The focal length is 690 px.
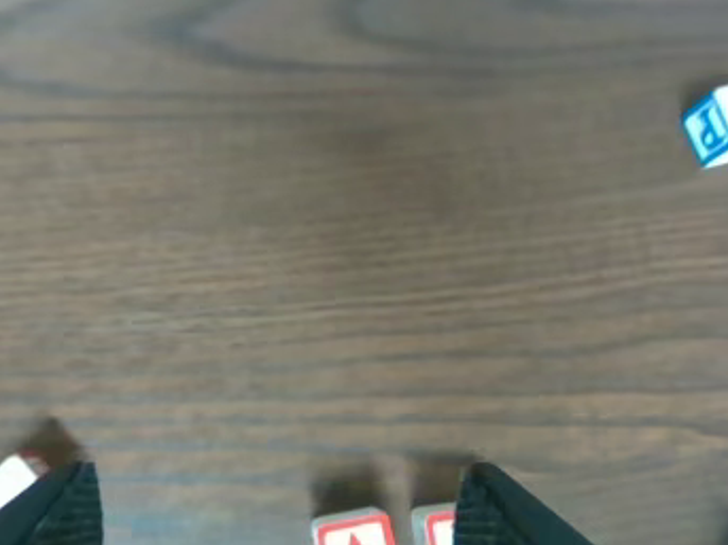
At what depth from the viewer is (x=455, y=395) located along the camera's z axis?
0.327 metres

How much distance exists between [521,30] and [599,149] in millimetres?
77

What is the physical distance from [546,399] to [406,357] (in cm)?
6.7

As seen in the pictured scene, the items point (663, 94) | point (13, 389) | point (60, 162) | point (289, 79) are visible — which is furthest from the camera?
point (663, 94)

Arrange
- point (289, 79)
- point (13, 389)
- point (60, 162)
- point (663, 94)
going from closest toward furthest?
point (13, 389)
point (60, 162)
point (289, 79)
point (663, 94)

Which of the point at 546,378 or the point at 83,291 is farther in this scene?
the point at 546,378

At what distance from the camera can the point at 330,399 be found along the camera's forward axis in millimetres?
319

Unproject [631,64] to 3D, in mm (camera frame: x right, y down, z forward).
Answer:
(140, -111, 383)

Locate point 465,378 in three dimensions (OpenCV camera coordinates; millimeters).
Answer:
(46, 49, 330)

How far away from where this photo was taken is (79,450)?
0.297 meters

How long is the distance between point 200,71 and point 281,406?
6.95 inches

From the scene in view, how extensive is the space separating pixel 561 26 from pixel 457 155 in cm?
9.8

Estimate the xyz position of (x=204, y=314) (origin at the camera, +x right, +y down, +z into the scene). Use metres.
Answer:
(-0.076, 0.020, 0.320)

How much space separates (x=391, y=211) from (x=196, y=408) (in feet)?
0.438

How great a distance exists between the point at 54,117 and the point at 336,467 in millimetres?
222

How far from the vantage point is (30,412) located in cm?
29.8

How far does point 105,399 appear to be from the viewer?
0.997 feet

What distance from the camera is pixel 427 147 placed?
1.169 feet

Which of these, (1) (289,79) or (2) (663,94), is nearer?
(1) (289,79)

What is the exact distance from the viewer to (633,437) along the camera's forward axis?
13.14 inches

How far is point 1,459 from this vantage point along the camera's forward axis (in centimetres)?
29.1

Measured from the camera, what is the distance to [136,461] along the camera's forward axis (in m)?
0.300

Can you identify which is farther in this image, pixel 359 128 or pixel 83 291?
pixel 359 128
